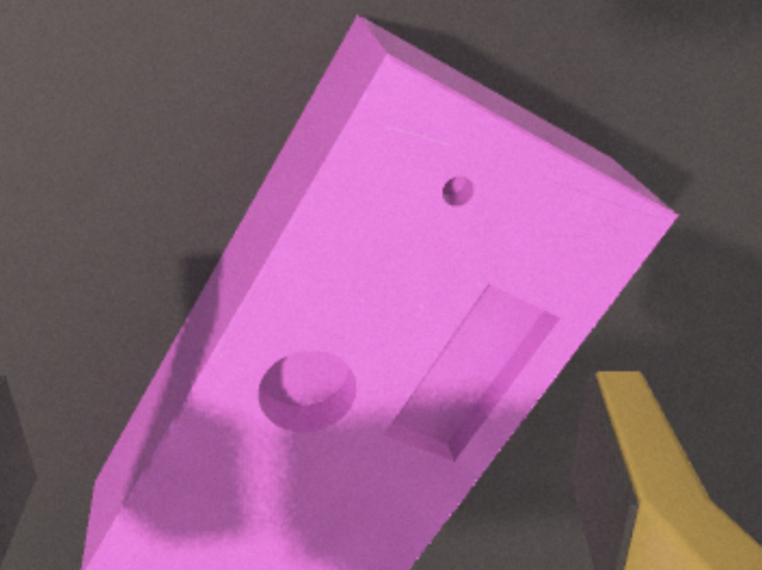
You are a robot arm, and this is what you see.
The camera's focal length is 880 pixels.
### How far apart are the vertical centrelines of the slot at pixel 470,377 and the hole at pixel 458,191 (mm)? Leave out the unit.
34

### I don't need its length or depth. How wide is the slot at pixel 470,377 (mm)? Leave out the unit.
15

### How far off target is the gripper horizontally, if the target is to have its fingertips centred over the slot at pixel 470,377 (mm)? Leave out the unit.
34

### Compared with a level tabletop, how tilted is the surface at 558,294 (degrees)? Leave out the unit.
0

